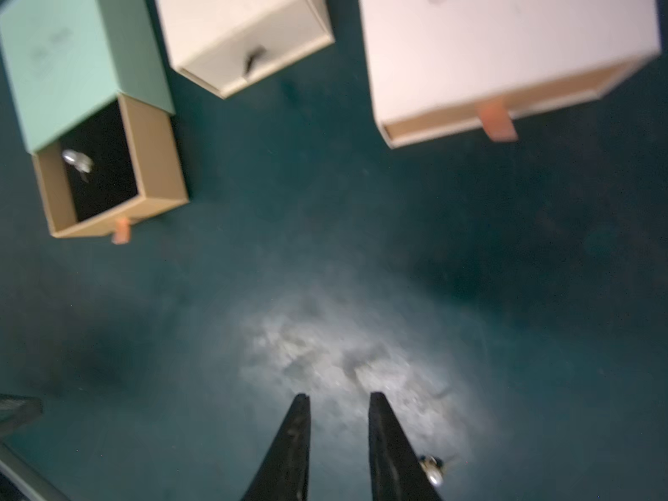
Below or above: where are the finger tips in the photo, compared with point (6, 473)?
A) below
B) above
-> B
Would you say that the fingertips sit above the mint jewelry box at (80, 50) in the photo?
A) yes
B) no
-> B
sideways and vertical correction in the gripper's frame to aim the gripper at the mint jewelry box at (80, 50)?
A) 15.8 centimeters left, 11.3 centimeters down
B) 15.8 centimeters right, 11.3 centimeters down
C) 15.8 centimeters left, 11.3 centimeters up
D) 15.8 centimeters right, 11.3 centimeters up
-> C
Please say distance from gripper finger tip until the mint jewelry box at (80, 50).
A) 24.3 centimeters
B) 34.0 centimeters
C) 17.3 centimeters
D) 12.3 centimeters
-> A
